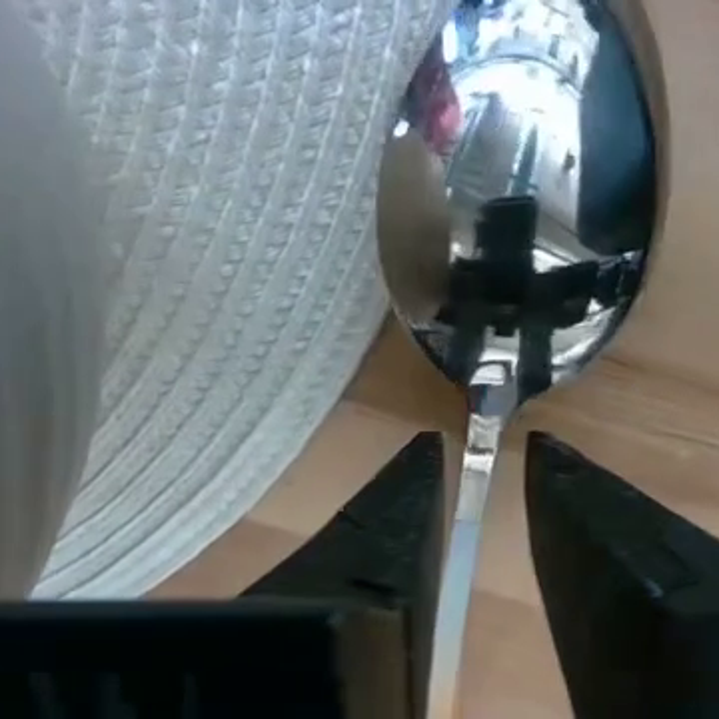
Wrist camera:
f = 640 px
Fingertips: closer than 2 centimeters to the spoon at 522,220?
nope
